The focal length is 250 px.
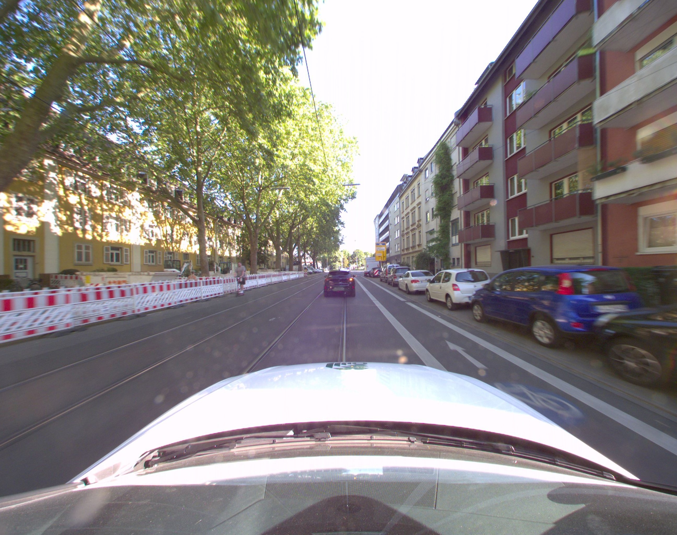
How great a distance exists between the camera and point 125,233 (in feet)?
83.4

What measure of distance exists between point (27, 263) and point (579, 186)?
108 feet

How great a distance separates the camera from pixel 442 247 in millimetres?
24399

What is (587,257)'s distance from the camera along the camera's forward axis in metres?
11.5

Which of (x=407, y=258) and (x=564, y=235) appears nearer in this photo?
(x=564, y=235)

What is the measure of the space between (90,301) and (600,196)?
1701 cm

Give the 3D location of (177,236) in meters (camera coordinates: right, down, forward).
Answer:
(-21.85, -3.89, 33.37)

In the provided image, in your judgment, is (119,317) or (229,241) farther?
(229,241)

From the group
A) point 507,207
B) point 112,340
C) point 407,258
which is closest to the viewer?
point 112,340

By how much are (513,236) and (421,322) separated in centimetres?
1427

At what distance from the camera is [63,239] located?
20.0 metres

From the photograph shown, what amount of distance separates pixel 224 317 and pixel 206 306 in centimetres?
329

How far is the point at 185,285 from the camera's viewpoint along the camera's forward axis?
11667 millimetres

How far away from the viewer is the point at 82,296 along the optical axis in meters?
7.16

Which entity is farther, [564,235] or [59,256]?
[59,256]

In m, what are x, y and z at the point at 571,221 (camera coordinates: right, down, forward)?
(10.54, -2.02, 11.67)

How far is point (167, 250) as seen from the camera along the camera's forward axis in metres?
31.5

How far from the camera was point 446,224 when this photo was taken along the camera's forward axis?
25.3 m

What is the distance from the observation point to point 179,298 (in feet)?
36.8

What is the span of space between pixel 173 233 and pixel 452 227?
110ft

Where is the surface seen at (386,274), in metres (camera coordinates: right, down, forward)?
(4.21, 0.87, 24.55)

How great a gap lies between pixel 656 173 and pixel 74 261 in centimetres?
3389

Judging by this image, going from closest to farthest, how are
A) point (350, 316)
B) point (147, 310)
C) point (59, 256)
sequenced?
1. point (350, 316)
2. point (147, 310)
3. point (59, 256)
